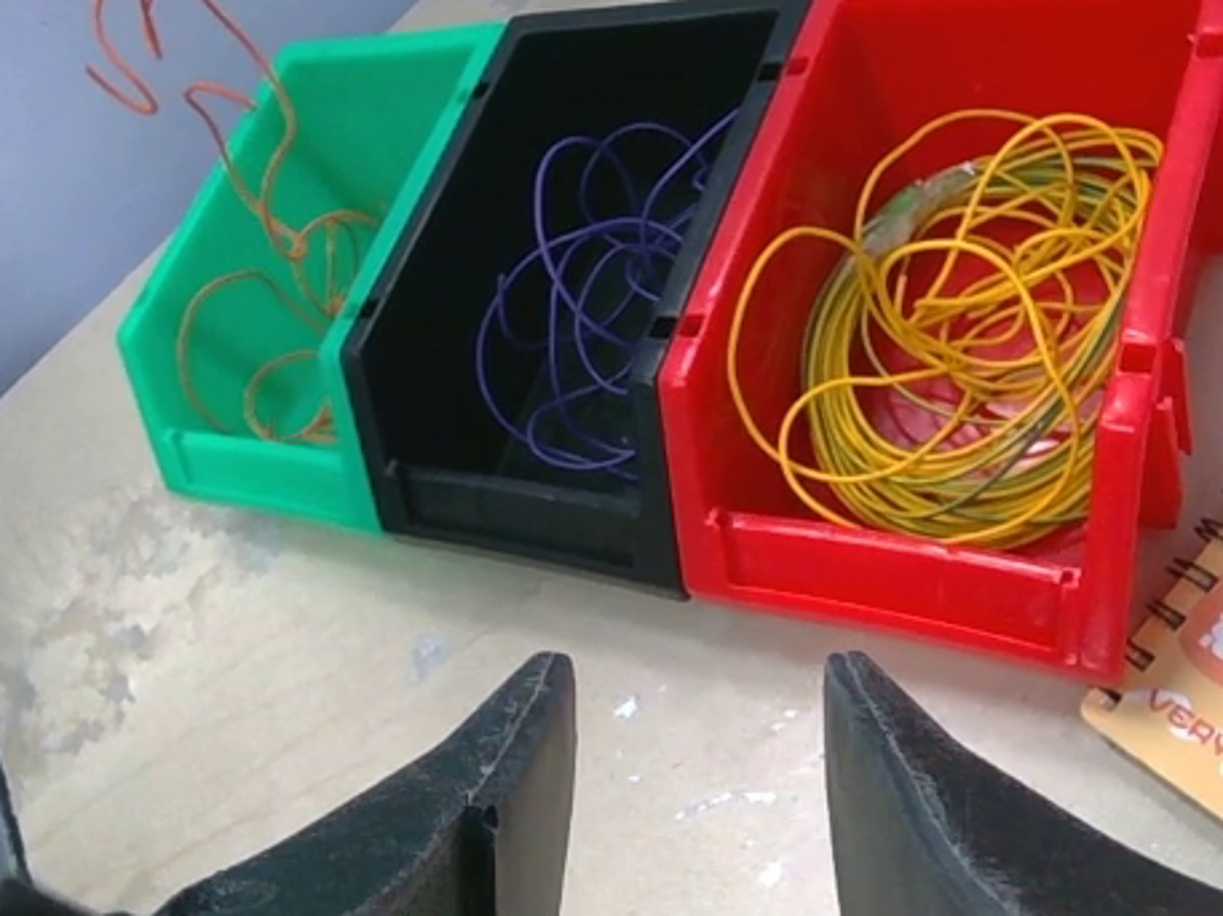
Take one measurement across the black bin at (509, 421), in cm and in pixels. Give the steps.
Physical span ~ 18.2 cm
Edges: (497, 553), (610, 10)
Span in pixels = sqrt((610 - 497)**2 + (553 - 10)**2) = 555 px
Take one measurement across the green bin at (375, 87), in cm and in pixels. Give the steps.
Physical span ~ 18.4 cm
Edges: (230, 504), (346, 39)
Span in pixels = sqrt((346 - 230)**2 + (504 - 39)**2) = 479 px
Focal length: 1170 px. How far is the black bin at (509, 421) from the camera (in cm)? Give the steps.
Distance = focal length * physical span / span in pixels = 1170 * 18.2 / 555 = 38.4 cm
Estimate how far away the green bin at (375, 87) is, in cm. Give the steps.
Distance = focal length * physical span / span in pixels = 1170 * 18.4 / 479 = 44.9 cm
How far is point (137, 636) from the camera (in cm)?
47.5
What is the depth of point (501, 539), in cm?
36.3
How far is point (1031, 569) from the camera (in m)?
0.272
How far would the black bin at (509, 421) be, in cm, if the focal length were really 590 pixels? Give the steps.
Distance = focal length * physical span / span in pixels = 590 * 18.2 / 555 = 19.3 cm
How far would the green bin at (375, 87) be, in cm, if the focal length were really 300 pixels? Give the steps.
Distance = focal length * physical span / span in pixels = 300 * 18.4 / 479 = 11.5 cm
